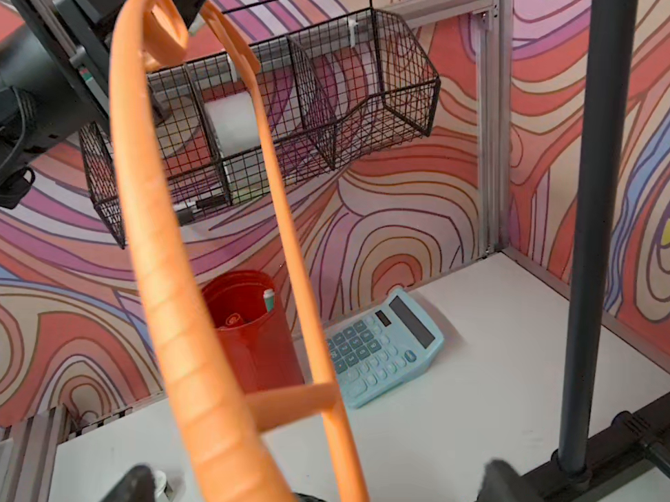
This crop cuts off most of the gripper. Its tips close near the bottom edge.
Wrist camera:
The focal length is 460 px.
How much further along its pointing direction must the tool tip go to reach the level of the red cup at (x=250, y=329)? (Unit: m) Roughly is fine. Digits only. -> 0.33
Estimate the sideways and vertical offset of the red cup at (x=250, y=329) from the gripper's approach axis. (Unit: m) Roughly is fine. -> left: 0.08 / down: 0.23
